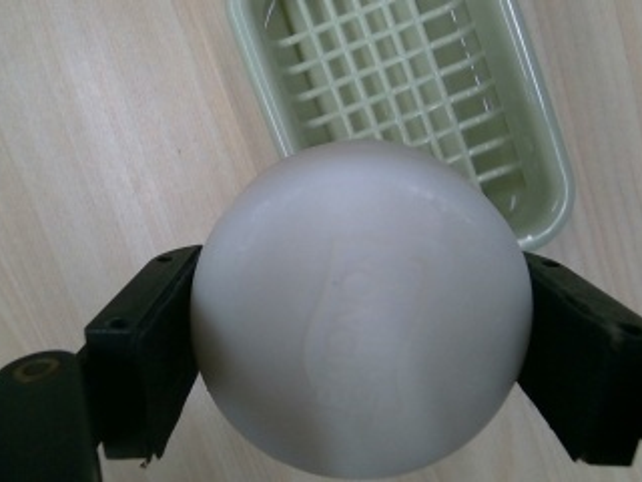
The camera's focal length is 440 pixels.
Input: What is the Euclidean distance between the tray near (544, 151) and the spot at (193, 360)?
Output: about 0.126 metres
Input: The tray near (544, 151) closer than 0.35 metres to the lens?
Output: yep
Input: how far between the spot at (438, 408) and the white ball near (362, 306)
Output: about 0.023 metres
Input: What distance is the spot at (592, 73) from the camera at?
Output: about 0.168 metres
